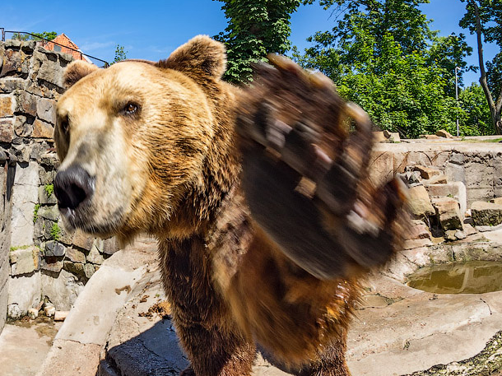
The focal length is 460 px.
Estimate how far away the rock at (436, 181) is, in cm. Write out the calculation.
Endpoints: (422, 182), (447, 178)
Real size ≈ 33.5 cm
Size in the image = √((447 - 422)² + (182 - 178)²) = 25 px
Depth = focal length · real size / size in the image = 460 · 33.5 / 25 = 616.4 cm
